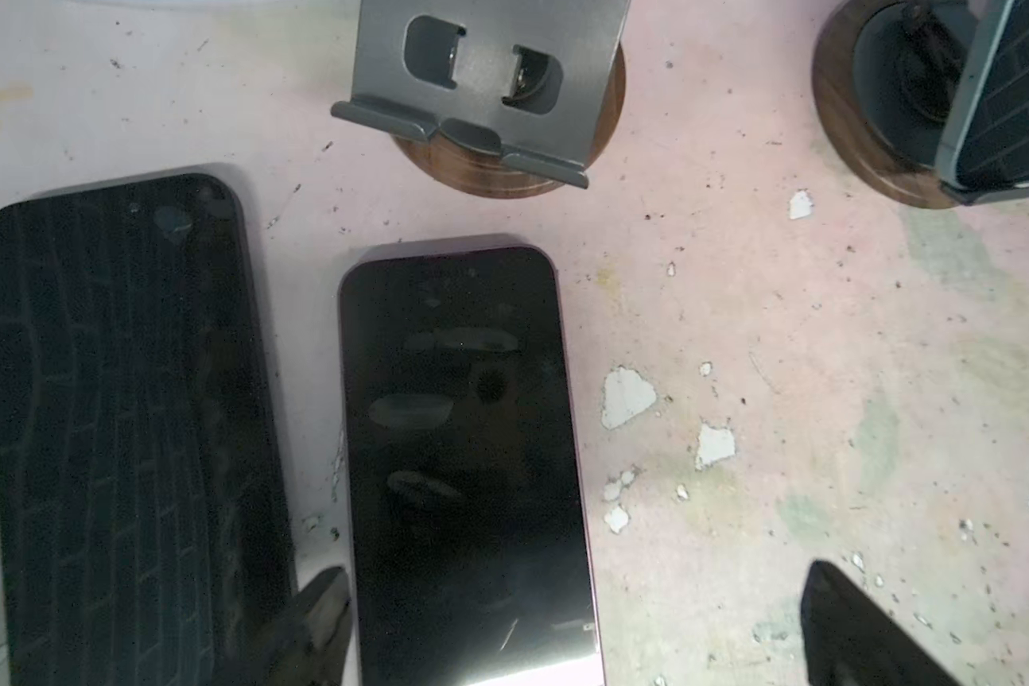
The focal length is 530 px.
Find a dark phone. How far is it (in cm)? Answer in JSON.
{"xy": [474, 580], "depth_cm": 16.6}
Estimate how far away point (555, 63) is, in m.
0.15
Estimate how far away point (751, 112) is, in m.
0.22
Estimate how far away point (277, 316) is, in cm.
17.8
